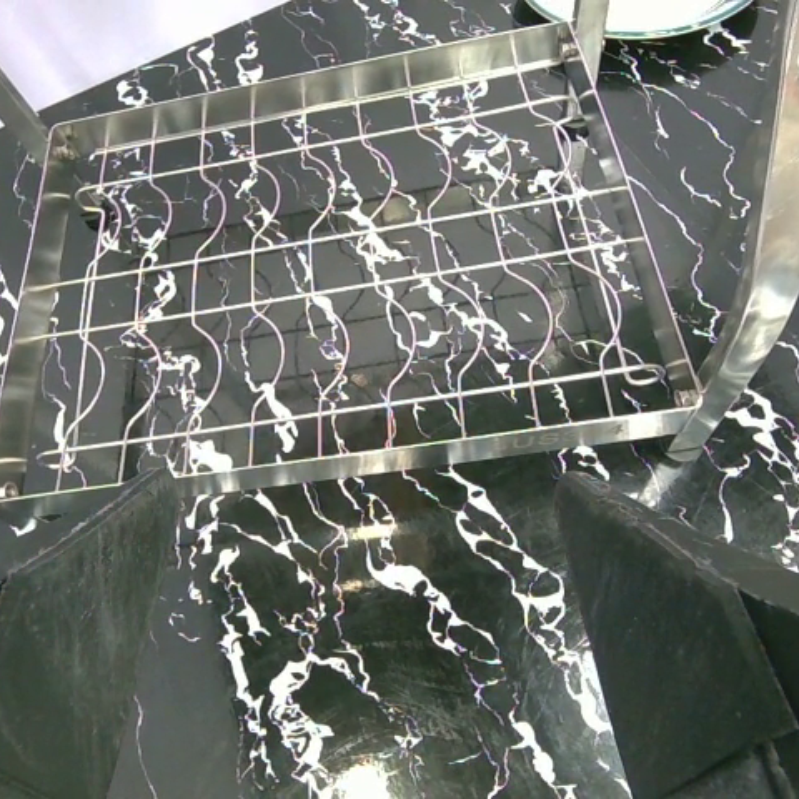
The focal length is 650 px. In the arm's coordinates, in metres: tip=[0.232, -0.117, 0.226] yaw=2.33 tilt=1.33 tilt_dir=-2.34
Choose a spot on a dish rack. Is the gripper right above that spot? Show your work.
Dish rack: at (380, 265)
Where the gripper would land: (444, 625)
Error right in the picture ≈ -0.036 m
Error up in the picture ≈ 0.240 m
Picture right, in the arm's axes = (cos(yaw), sin(yaw)) = (cos(2.33), sin(2.33)) = (-0.688, 0.725)
Picture up, in the arm's axes = (-sin(yaw), cos(yaw)) = (-0.725, -0.688)
Move = error right · picture right + error up · picture up = -0.036 · (-0.688, 0.725) + 0.240 · (-0.725, -0.688) = (-0.149, -0.191) m
New position = tip + move = (0.232, -0.117) + (-0.149, -0.191) = (0.083, -0.308) m
Length of the move = √((-0.149)² + (-0.191)²) = 0.242 m
Lined up (within 0.02 m)? 0.242 ≥ 0.02, so no
